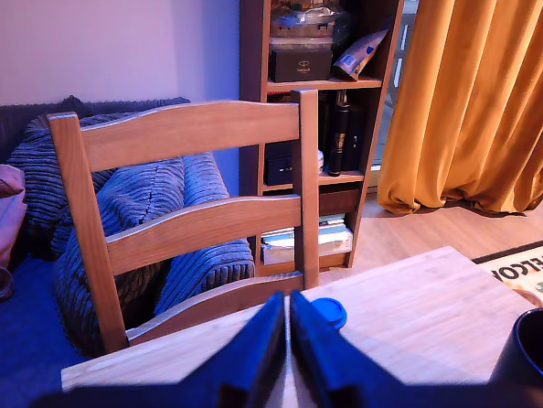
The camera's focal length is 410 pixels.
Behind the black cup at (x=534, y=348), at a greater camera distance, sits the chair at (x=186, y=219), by 0.22 m.
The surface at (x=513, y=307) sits 0.43 m from the camera.
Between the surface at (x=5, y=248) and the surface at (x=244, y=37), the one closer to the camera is the surface at (x=5, y=248).
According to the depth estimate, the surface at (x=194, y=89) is 1.32 m from the camera.
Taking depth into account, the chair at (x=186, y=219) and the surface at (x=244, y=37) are 0.85 m apart.
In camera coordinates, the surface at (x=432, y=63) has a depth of 1.46 m.
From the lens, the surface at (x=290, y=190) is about 1.35 m away.
